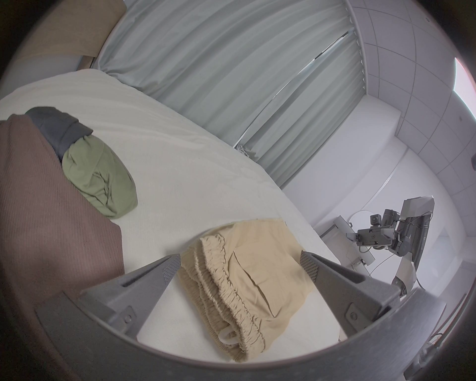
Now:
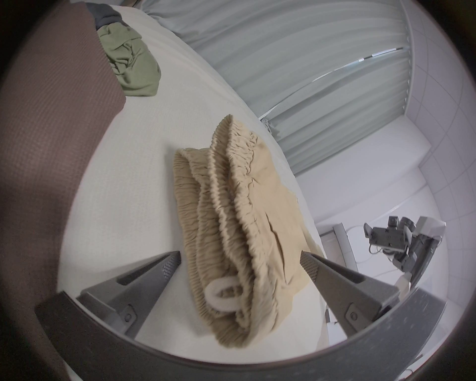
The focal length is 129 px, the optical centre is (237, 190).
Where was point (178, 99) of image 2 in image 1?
[156, 193]
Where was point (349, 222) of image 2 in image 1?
[347, 211]
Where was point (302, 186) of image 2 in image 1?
[291, 196]
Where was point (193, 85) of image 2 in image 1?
[164, 162]
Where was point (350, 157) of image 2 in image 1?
[329, 153]
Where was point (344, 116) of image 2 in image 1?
[311, 119]
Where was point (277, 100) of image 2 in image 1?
[245, 125]
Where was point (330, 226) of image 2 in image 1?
[330, 221]
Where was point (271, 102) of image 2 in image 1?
[240, 129]
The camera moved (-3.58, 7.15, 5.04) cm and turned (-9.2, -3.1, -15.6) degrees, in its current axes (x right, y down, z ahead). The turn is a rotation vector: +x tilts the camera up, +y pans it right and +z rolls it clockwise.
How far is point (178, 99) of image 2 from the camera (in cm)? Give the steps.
In image 1: (156, 193)
Lens distortion: too large to triangulate
Depth: about 15.9 cm
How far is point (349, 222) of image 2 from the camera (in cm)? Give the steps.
In image 1: (347, 211)
Lens distortion: too large to triangulate
Depth: about 181.7 cm
